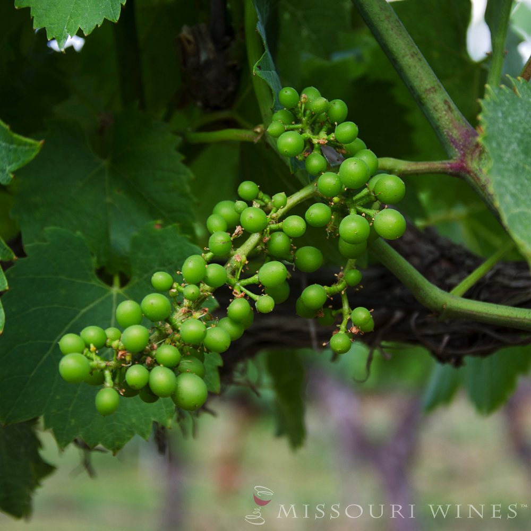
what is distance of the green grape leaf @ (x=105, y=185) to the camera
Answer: 30.0 cm.
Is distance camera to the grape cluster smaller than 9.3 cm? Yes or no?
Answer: No.
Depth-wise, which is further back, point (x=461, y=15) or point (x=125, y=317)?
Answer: Point (x=461, y=15).
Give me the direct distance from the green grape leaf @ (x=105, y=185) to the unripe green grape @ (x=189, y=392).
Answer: 12.7 cm.
